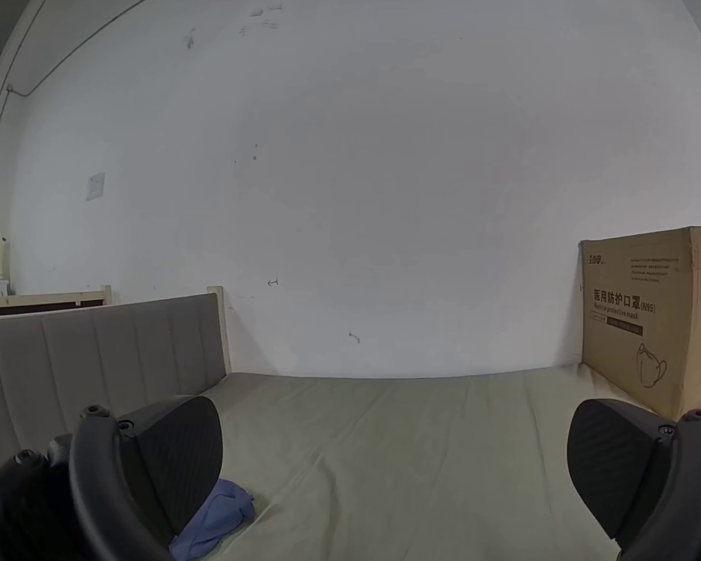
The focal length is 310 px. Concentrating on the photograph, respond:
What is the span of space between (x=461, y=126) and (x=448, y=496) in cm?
120.6

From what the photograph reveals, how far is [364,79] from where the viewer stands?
114.2 centimetres

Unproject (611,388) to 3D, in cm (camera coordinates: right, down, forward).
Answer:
(80.2, 37.3, 71.0)

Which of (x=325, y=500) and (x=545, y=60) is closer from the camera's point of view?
(x=325, y=500)

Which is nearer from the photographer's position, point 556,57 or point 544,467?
point 544,467

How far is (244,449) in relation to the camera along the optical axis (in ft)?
2.254

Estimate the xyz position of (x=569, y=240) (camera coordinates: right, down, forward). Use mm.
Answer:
(844, -142, 993)

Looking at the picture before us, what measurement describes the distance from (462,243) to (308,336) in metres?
0.708

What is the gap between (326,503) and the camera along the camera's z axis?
0.494m

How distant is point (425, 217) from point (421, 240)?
8.6cm

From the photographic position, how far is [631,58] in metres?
0.805

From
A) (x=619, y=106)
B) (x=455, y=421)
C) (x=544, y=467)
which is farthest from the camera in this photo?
(x=619, y=106)

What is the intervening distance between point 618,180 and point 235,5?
2.255 meters

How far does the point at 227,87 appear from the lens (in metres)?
1.301

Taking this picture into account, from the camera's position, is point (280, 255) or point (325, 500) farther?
point (280, 255)

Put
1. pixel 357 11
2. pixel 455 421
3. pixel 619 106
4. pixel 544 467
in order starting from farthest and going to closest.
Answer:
pixel 357 11 > pixel 619 106 > pixel 455 421 > pixel 544 467

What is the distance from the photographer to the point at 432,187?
3.634ft

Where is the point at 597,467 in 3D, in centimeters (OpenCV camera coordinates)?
(6.5, 5.5, 5.8)

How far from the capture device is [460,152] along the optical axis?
1073mm

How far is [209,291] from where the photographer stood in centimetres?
132.1

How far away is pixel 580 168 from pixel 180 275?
1.848 metres

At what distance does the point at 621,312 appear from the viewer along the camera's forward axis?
28.58 inches

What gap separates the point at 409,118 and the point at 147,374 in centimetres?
132.2
